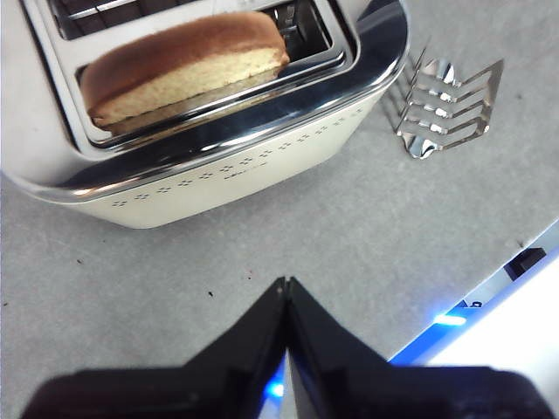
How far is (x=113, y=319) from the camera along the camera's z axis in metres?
0.365

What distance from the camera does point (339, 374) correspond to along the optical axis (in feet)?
0.200

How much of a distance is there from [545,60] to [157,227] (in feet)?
1.504

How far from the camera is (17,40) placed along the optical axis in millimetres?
208

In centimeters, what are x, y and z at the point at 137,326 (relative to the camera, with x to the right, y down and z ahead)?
(-13.6, 10.8, 36.6)

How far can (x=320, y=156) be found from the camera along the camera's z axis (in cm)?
34.7

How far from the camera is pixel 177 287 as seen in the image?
1.228 feet

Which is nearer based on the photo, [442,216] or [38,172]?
[38,172]

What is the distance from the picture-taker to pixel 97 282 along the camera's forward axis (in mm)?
369

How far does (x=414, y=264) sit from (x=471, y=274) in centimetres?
6.0

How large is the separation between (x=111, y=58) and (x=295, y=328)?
0.143m

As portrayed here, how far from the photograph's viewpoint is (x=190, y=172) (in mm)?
225

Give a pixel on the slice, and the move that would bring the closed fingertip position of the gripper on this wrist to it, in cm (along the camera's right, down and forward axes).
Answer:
(179,69), offset (-4.8, -9.0, 4.6)

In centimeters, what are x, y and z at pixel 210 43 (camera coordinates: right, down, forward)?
(-3.4, -7.5, 17.8)

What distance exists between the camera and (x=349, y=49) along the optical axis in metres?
0.228

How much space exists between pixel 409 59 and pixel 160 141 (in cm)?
32.3

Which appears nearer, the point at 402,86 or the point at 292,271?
the point at 292,271

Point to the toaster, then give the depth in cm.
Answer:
(219, 167), 23.6 cm

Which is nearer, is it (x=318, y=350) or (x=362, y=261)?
(x=318, y=350)
